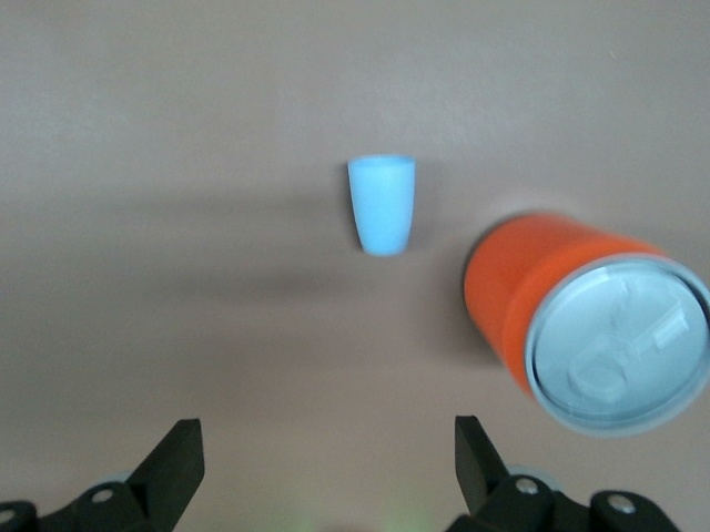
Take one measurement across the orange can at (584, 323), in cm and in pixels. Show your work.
Physical size ≈ 16.4 cm
Opposite edges: (534, 396), (642, 241)
Apparent size = √((642 − 534)² + (396 − 241)²) = 189 px
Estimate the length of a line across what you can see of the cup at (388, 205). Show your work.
Physical size ≈ 6.7 cm
Opposite edges: (353, 205), (413, 205)
Apparent size = 413 − 353 = 60 px
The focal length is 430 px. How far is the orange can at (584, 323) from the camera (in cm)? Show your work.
Distance from the camera = focal length × physical size / apparent size = 430 × 16.4 / 189 = 37.3 cm
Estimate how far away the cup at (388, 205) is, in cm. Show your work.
Distance from the camera = focal length × physical size / apparent size = 430 × 6.7 / 60 = 48.0 cm
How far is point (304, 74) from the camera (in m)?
0.497
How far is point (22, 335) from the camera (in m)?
0.592
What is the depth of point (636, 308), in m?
0.357
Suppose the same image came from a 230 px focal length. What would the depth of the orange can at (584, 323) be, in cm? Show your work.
Distance from the camera = focal length × physical size / apparent size = 230 × 16.4 / 189 = 20.0 cm
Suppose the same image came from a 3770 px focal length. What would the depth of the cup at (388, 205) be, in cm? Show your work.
Distance from the camera = focal length × physical size / apparent size = 3770 × 6.7 / 60 = 421.0 cm
